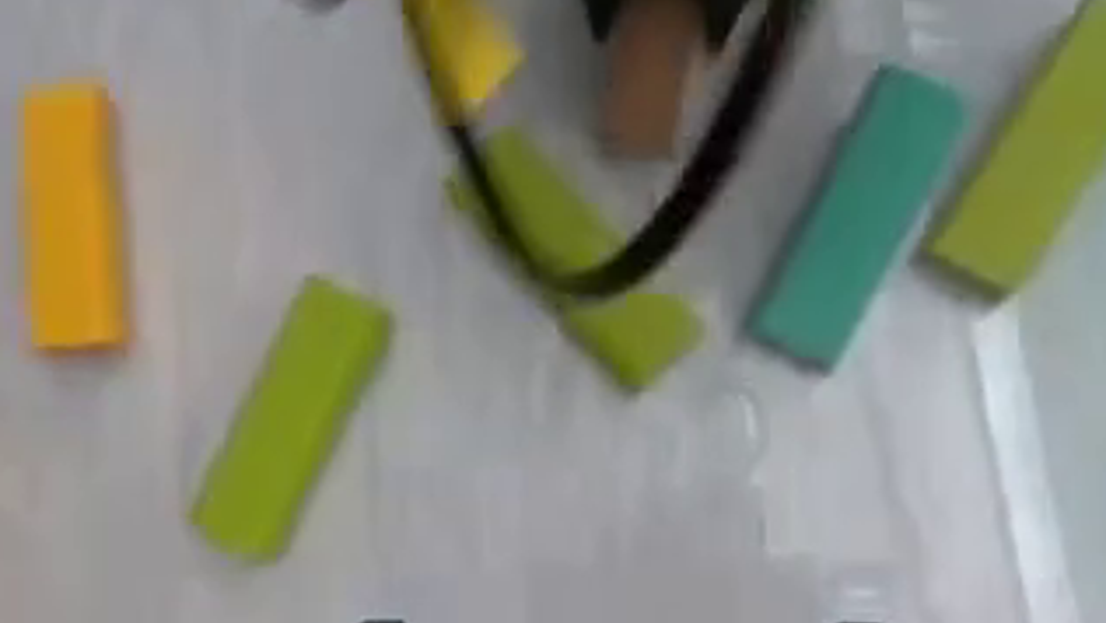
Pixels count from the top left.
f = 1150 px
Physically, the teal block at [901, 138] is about 75 millimetres in length.
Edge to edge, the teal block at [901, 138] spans 25 millimetres.
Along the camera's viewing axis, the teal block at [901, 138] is 281 millimetres out.
